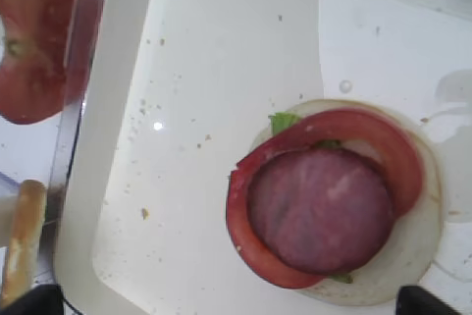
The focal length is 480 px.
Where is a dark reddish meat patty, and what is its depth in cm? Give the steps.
Location: (321, 212)
Opposite edges: (250, 221), (390, 201)
Size in pixels = sqrt((390 - 250)**2 + (221 - 201)**2) = 141 px
True size ~ 5.8 cm
Distance = focal length * true size / size in pixels = 480 * 5.8 / 141 = 19.7 cm
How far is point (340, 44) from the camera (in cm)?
21.5
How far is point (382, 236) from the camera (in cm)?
19.1
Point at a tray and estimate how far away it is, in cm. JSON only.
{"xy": [234, 47], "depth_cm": 23.9}
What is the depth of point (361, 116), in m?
0.192
